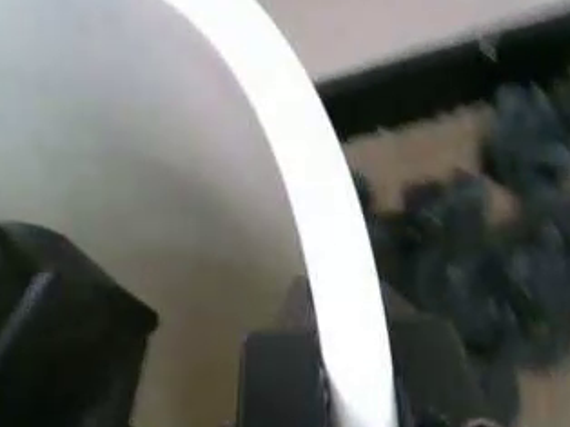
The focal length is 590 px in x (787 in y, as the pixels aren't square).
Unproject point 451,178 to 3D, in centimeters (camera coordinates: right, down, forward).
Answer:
(12.5, -1.9, 45.4)

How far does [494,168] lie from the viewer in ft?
1.469

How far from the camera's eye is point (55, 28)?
0.525 ft

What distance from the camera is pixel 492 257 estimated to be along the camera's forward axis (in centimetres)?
41.9

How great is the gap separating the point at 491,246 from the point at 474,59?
4.26 inches

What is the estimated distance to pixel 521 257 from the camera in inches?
16.26

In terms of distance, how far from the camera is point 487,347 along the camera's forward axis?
396mm

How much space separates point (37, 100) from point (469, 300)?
31.7 centimetres

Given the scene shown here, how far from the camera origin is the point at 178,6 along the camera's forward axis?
134 millimetres

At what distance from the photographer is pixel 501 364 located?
0.391m

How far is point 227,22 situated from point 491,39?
0.361m

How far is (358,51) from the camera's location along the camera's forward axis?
0.450 meters

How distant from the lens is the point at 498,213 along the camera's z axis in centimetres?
43.2

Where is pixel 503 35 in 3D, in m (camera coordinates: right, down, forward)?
(0.158, -0.095, 0.445)

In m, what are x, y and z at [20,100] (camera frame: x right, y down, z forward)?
(-0.079, -0.025, 0.177)

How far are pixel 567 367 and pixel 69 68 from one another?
0.342 metres
